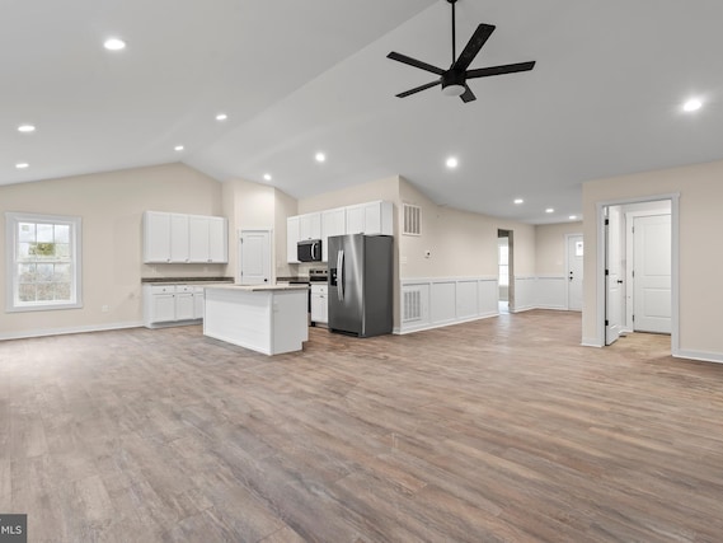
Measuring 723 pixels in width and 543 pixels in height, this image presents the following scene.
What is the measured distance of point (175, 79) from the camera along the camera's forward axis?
379 cm

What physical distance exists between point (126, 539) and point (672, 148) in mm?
6143

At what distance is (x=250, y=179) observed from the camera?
8536 mm

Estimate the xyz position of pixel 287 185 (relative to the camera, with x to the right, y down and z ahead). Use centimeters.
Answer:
(-161, -188, 842)

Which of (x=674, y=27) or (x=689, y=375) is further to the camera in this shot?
(x=689, y=375)

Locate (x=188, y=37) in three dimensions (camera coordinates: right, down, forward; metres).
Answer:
(-1.38, -1.87, 3.06)

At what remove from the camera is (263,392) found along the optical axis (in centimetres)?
357

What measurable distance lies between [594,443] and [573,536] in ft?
3.58

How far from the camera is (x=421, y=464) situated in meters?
2.27

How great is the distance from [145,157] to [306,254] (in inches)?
134

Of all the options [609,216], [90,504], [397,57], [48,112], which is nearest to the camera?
[90,504]

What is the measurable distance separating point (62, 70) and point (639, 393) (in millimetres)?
5599

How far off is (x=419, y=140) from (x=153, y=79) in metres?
3.41

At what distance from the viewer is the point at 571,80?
154 inches

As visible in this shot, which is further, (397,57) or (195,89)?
(195,89)

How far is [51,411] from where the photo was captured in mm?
3055

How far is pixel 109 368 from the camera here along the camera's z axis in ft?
14.5

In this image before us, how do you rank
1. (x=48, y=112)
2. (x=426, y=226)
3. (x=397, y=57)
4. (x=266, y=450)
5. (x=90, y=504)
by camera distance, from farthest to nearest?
(x=426, y=226) → (x=48, y=112) → (x=397, y=57) → (x=266, y=450) → (x=90, y=504)

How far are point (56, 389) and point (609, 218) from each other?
722cm

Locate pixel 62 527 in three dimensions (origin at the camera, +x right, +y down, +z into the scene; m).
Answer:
(-1.32, 1.12, 1.66)

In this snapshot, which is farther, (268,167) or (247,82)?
(268,167)

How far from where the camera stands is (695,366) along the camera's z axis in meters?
4.66

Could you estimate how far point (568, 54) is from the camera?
3.58 meters
